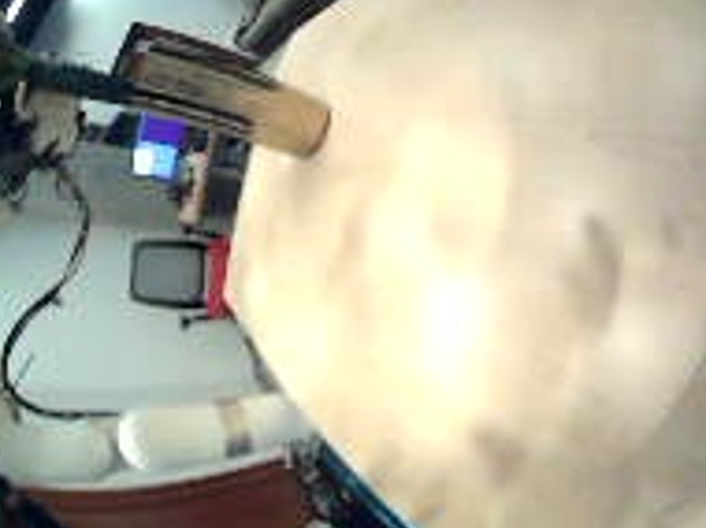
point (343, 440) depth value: 281 mm
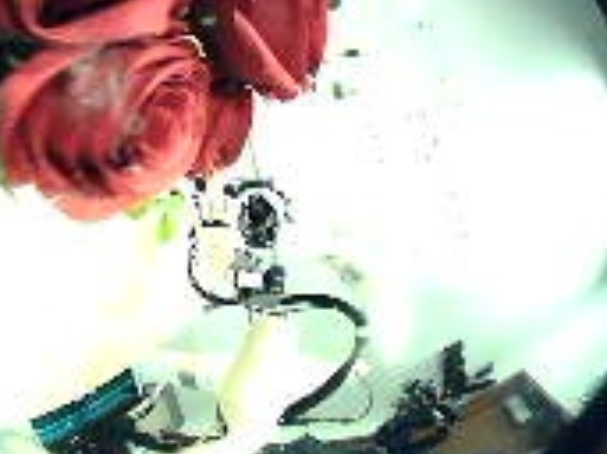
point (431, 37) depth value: 996 mm
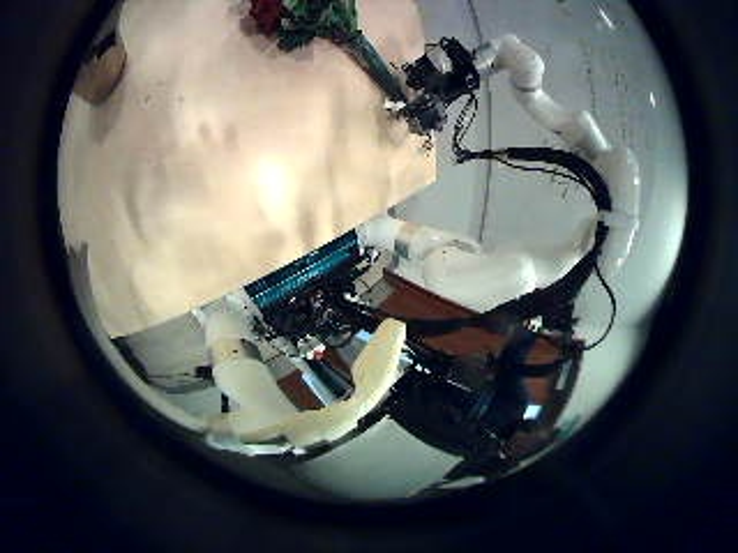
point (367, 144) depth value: 448 mm
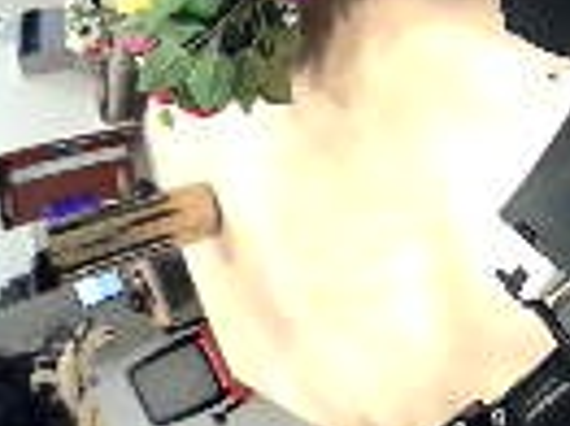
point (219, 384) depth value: 1954 mm
